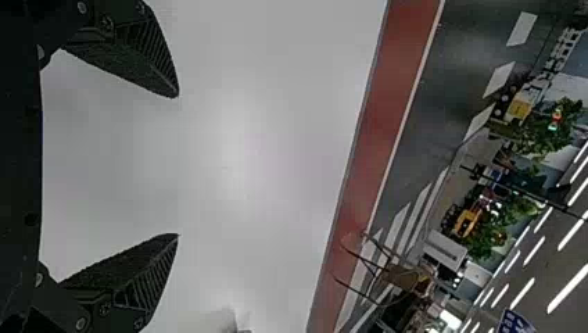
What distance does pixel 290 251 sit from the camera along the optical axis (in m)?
0.508

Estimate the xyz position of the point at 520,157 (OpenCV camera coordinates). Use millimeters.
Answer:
(6209, -214, 8153)

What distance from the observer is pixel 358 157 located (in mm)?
2583

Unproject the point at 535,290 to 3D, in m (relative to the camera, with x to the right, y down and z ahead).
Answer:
(5.306, 2.753, 6.526)

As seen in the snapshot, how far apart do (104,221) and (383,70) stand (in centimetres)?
227.9

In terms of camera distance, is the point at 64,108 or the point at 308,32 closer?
the point at 64,108

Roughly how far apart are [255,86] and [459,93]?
15.404 ft

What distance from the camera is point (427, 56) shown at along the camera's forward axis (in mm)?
2765

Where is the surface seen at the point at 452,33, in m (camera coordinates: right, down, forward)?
(1.600, -1.325, 3.006)

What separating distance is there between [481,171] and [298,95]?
7.992m

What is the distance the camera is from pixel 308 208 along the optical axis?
1.600ft

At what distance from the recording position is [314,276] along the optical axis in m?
0.640

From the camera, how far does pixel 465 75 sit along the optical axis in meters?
4.057

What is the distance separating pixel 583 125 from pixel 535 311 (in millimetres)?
5865

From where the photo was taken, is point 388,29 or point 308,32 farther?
point 388,29

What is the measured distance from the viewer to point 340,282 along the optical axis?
396.6 cm

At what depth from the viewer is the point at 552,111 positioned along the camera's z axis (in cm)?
773.5

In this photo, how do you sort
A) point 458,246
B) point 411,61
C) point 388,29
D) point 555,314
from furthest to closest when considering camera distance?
point 458,246 > point 555,314 > point 411,61 > point 388,29

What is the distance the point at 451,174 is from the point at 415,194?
2.324 m

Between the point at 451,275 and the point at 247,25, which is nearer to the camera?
the point at 247,25

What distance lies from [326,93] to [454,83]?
4100mm

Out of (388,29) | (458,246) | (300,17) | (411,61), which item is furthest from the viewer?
(458,246)

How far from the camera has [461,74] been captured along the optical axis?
388.2 cm
